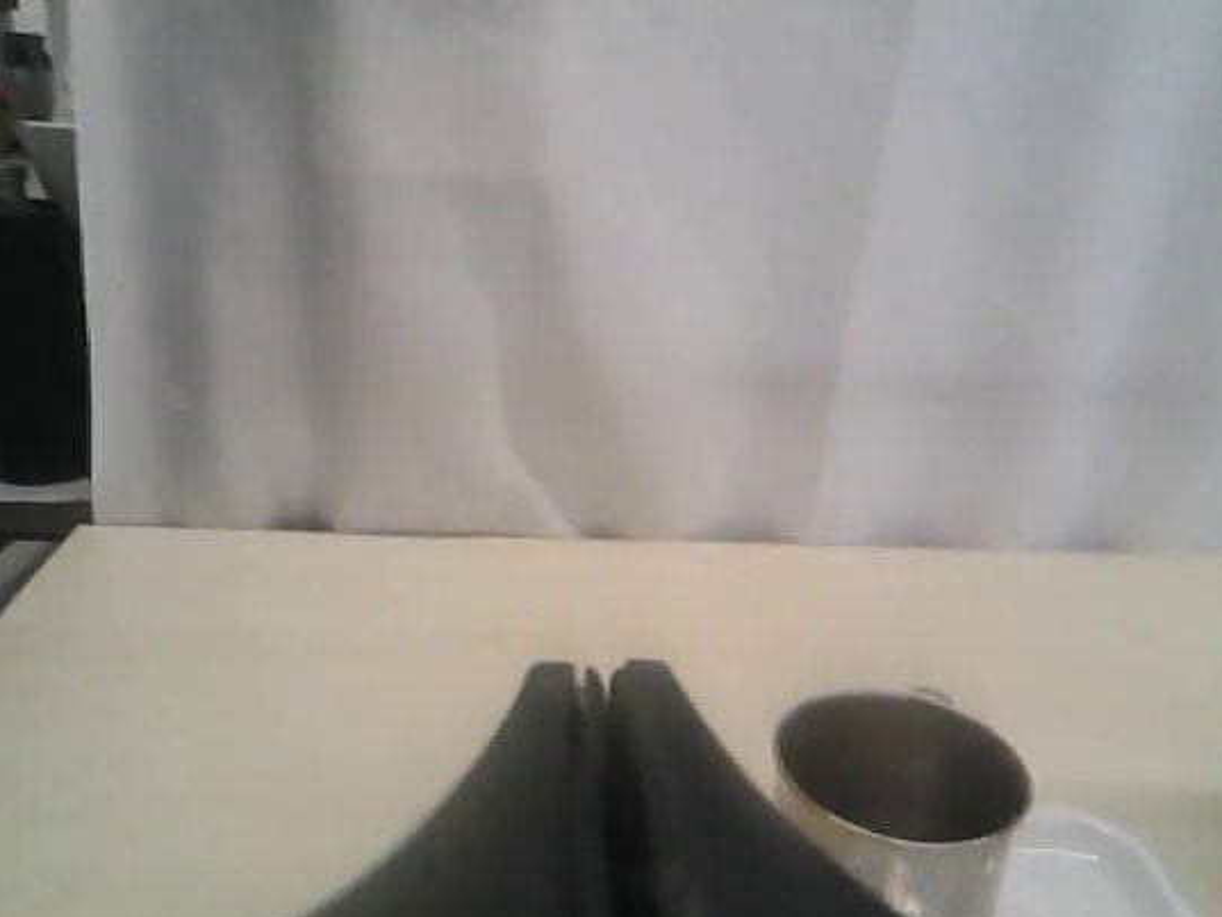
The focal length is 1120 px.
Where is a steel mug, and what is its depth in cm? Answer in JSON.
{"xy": [906, 790], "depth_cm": 39.8}
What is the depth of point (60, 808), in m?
0.45
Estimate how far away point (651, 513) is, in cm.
68.9
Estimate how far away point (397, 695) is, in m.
0.53
